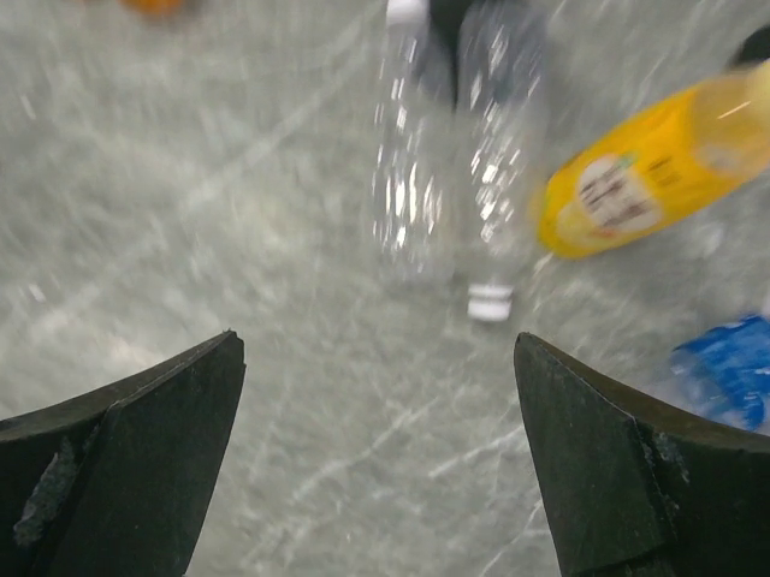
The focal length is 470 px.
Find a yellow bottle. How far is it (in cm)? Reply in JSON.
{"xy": [693, 147], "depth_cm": 20.3}
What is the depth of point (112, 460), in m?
0.08
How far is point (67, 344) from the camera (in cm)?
34.5
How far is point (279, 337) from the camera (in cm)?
35.4
